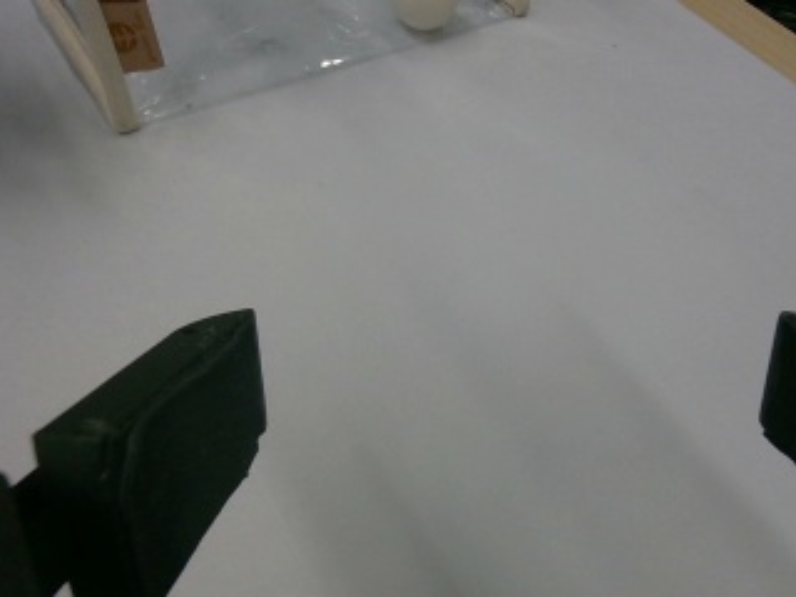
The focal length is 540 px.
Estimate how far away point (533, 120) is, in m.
0.292
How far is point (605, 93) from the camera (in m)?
0.313
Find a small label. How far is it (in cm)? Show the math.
Pixel: (128, 43)
Edge pixels: (113, 39), (153, 27)
Size in the image = √((153 - 113)² + (39 - 27)²) = 42 px
Actual size ≈ 1.7 cm
Distance = focal length × actual size / size in the image = 540 × 1.7 / 42 = 21.9 cm
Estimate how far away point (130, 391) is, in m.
0.064
